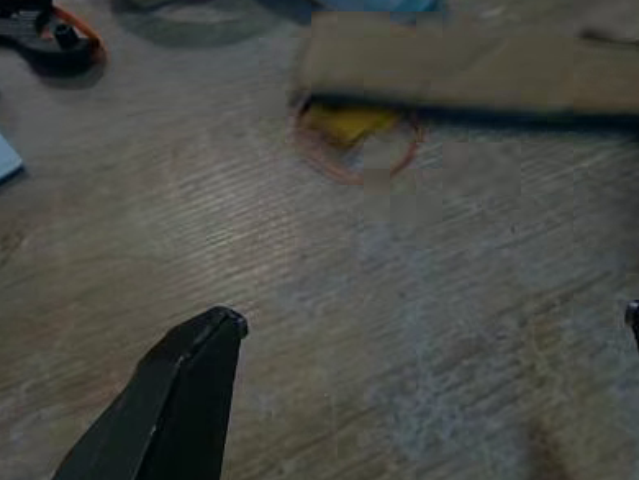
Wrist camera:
> What's the distance from my viewpoint to the cardboard strip seen at (495, 69)?
Close to 21.4 centimetres.
> I'm checking: point (431, 454) further than 7.6 centimetres from the camera?
Yes.
> is point (348, 0) behind point (92, 331) depth-wise
Yes.
